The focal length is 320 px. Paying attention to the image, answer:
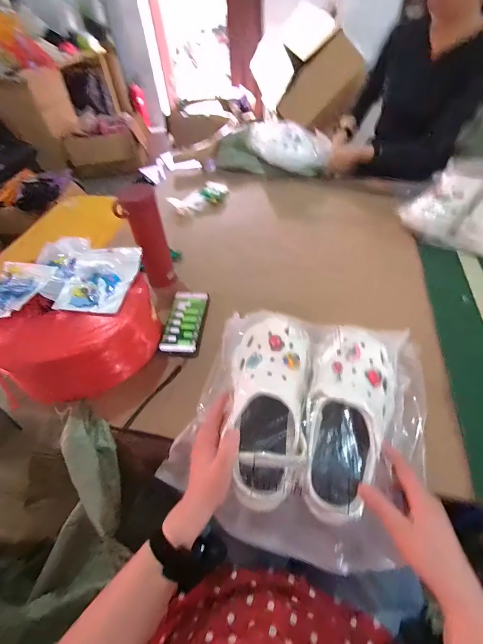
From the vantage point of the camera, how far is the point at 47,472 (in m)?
0.728

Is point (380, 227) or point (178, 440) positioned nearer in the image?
point (178, 440)

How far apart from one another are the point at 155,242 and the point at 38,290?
242mm

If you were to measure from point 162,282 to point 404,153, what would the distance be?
109.5 cm

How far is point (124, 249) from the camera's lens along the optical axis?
0.585m

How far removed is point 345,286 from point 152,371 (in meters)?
0.499

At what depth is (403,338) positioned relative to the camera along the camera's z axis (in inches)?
20.26

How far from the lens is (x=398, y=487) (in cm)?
38.1

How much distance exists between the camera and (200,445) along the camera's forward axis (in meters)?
0.445

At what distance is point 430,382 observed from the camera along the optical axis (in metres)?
0.548

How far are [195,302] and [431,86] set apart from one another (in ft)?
3.656

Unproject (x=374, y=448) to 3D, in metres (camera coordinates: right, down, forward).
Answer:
(0.168, 0.159, 0.398)

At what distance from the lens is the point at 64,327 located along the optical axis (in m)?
0.514

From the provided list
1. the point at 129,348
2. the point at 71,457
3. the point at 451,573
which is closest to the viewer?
the point at 451,573

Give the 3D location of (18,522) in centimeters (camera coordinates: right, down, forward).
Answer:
(-47.1, 42.5, 67.9)

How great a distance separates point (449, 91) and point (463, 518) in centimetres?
126.3

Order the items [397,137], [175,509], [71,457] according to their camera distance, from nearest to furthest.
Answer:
[175,509], [71,457], [397,137]

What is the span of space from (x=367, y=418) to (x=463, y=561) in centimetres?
16.5

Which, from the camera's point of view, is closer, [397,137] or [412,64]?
[412,64]

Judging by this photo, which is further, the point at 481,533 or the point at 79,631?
the point at 481,533

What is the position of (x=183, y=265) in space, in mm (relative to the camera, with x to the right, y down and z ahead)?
(-147, -144, 805)

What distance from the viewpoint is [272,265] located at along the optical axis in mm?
840

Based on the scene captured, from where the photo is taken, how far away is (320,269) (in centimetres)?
81.8
